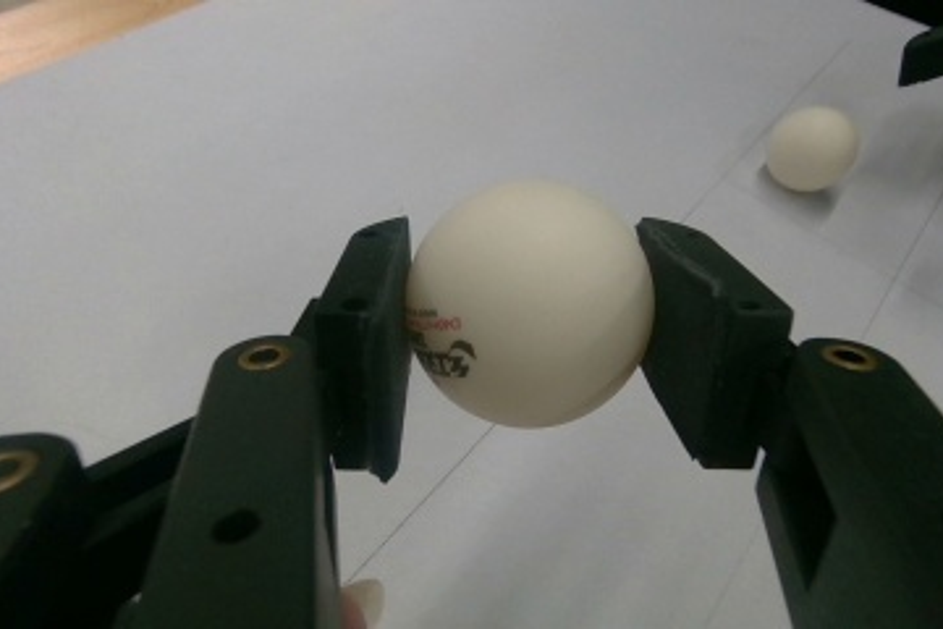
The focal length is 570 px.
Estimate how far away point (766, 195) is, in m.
0.29
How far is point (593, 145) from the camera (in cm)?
29.7
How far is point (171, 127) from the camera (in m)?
0.28
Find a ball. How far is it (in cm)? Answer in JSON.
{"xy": [527, 321], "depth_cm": 9.5}
